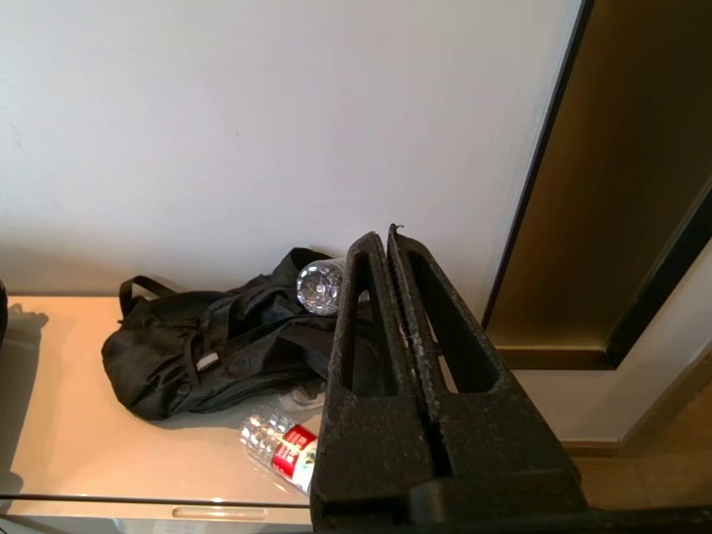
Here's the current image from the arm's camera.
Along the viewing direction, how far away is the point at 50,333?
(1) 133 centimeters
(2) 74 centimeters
2
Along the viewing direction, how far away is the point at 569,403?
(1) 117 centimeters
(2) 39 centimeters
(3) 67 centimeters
1
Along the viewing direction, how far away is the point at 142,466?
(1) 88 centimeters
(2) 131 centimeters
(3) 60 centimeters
3
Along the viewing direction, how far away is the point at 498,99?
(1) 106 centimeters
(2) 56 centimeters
2
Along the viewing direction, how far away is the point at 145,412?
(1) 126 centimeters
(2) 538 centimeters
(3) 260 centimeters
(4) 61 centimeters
4
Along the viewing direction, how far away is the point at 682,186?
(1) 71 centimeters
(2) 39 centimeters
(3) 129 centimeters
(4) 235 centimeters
1
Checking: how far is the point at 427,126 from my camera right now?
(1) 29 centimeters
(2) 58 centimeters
2
